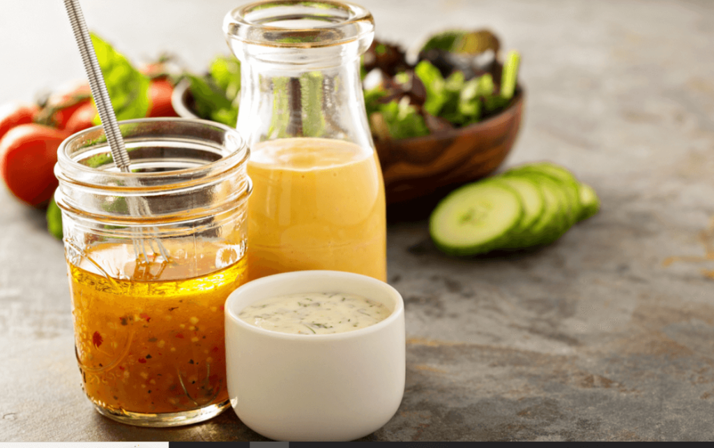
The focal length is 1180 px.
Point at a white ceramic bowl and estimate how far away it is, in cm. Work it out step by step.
Location: (315, 363)
Edges: (226, 366), (404, 362)
Size in pixels = √((404 - 226)² + (366 - 362)²) = 178 px
Actual size ≈ 6.4 cm
Depth = focal length × actual size / size in pixels = 1180 × 6.4 / 178 = 42.4 cm
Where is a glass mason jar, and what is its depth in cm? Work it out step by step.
Location: (153, 264)
Edges: (151, 425), (155, 118)
Size in pixels = √((155 - 151)² + (425 - 118)²) = 307 px
Actual size ≈ 11.4 cm
Depth = focal length × actual size / size in pixels = 1180 × 11.4 / 307 = 43.8 cm
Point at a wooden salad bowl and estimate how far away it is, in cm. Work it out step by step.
Location: (432, 151)
Edges: (175, 109), (506, 154)
Size in pixels = √((506 - 175)² + (154 - 109)²) = 334 px
Actual size ≈ 17.0 cm
Depth = focal length × actual size / size in pixels = 1180 × 17.0 / 334 = 60.1 cm
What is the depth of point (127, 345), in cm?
43.7
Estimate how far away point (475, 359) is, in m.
0.500
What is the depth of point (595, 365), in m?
0.495
